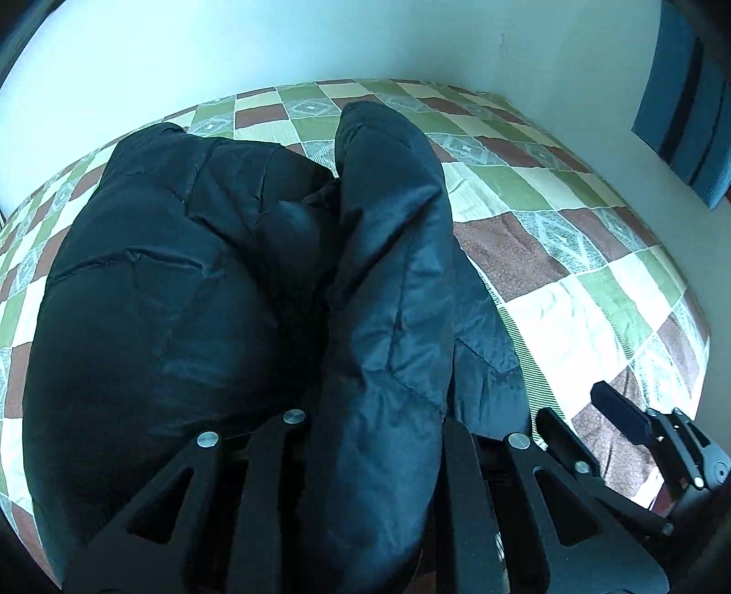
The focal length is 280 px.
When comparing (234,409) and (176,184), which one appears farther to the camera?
(176,184)

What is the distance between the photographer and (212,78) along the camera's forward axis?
468 millimetres

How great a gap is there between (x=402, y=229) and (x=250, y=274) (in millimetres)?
102

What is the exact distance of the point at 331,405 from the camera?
72mm

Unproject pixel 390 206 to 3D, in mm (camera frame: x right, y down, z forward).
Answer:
(10, -33, 99)

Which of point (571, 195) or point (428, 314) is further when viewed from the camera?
point (571, 195)

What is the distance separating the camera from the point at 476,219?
27.5cm

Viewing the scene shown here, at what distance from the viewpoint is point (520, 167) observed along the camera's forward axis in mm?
369

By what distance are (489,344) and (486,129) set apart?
519mm

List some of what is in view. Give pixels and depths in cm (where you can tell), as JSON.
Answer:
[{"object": "large black puffer jacket", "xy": [160, 283]}, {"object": "patchwork quilt", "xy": [571, 256], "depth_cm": 25.1}]

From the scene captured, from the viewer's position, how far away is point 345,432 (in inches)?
2.53

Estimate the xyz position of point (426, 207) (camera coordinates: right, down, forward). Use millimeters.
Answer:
(23, -34, 101)

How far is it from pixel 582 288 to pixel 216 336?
31.5 cm

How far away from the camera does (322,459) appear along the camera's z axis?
0.06m

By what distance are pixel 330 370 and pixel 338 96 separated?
0.61m

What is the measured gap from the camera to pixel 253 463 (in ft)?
0.19

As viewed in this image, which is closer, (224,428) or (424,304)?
(424,304)

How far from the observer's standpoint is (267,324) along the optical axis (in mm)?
147
